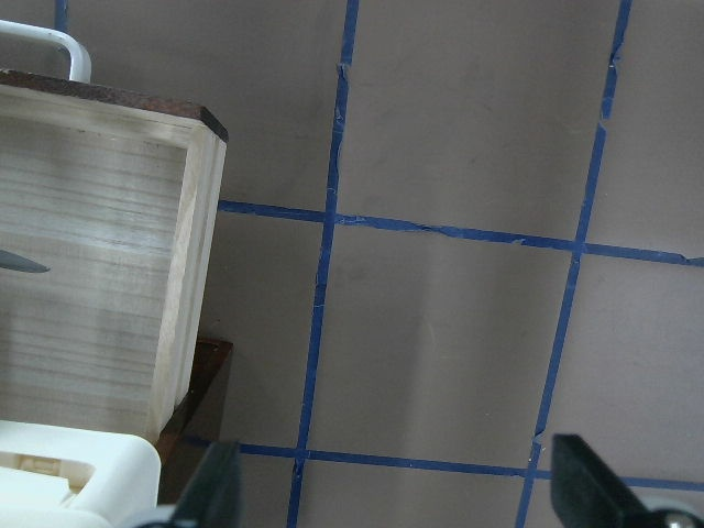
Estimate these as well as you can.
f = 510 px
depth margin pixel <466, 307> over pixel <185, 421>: 15.4 cm
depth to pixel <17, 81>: 27.7 cm
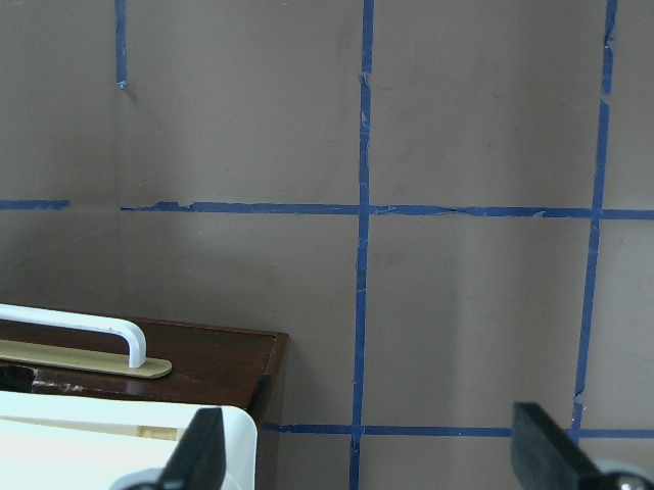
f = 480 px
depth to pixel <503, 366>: 50.0 cm
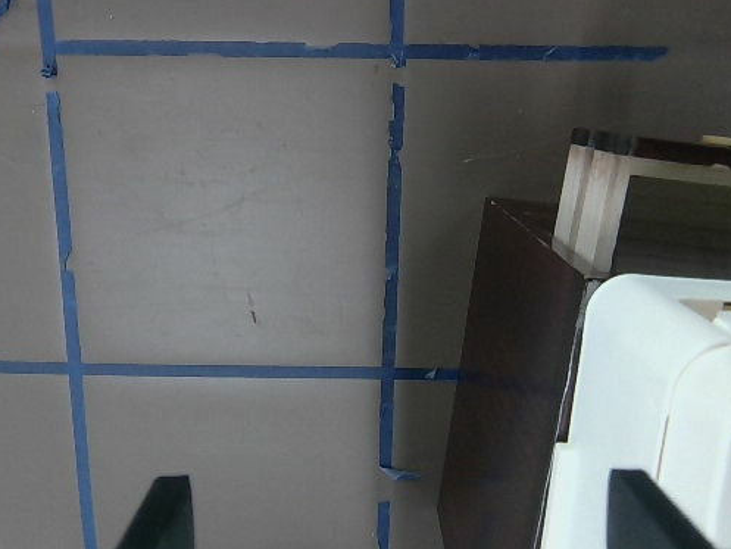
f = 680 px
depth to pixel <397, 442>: 54.1 cm
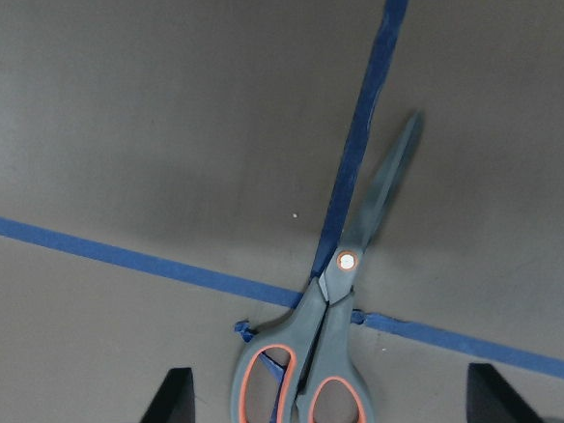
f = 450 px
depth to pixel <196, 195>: 20.4 cm
